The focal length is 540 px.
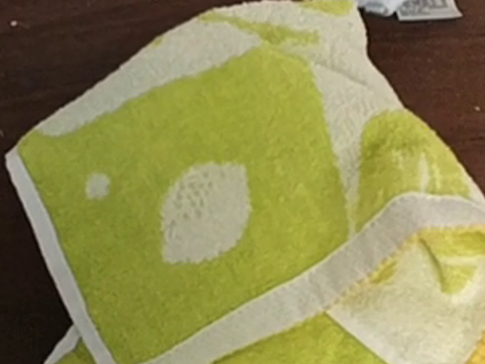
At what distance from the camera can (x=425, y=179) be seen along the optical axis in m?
0.162

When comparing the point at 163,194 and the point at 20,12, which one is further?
the point at 20,12

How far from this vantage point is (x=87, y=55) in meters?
0.226

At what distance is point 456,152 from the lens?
0.692ft

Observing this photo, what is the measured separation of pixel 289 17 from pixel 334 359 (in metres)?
0.124

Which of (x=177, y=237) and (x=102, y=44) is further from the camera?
(x=102, y=44)

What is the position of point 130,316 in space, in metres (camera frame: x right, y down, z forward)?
(-0.036, 0.043, 0.169)

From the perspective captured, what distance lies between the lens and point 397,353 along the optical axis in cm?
17.9

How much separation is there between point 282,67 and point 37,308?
0.424ft

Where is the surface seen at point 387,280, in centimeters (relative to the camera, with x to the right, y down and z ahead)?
(5.1, 3.4, 18.2)

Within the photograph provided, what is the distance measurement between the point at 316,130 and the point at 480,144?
0.267 ft

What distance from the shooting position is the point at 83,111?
0.190 metres

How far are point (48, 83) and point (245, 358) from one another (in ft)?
0.463

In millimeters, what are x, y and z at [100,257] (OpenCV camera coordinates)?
(-47, 25, 175)

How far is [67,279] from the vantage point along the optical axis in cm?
17.2

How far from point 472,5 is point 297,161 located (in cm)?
12.6

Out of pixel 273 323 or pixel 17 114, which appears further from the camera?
pixel 17 114

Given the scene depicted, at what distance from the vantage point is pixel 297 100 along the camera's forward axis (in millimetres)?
180

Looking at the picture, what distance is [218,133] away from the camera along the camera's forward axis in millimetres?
183

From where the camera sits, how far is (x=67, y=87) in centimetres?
22.2

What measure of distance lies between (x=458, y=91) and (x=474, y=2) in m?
0.050
